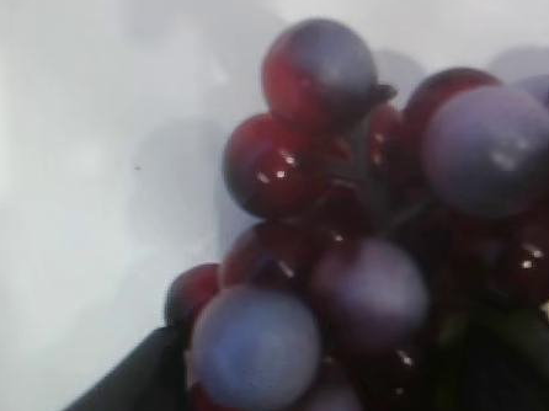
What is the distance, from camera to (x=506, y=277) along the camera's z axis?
0.278ft

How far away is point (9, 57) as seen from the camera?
0.153m

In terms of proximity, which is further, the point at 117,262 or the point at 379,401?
the point at 117,262

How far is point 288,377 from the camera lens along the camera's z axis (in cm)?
8.0

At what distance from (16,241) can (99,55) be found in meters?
0.052

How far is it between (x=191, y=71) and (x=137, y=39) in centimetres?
1.5

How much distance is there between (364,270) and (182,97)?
0.077m

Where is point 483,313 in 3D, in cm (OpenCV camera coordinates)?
(3.2, 1.6, 9.1)

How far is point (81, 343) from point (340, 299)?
97 mm

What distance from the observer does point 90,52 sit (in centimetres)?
14.9

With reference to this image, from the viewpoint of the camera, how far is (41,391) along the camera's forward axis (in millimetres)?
165

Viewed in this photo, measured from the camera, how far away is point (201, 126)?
14.6 cm

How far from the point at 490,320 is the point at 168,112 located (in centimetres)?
9.0

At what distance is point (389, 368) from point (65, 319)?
100 millimetres

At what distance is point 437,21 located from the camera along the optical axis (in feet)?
0.429

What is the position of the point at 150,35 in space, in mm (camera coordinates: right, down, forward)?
(-29, -40, 145)

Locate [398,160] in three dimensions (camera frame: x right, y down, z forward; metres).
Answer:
(0.019, -0.007, 0.094)

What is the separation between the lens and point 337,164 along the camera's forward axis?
0.101m

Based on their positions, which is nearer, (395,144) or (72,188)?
(395,144)

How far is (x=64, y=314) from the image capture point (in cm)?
16.0

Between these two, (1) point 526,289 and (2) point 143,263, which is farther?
(2) point 143,263

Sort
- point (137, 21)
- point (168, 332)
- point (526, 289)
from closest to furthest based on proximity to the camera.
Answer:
point (526, 289), point (168, 332), point (137, 21)

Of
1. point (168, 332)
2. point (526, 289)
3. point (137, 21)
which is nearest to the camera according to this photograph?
point (526, 289)
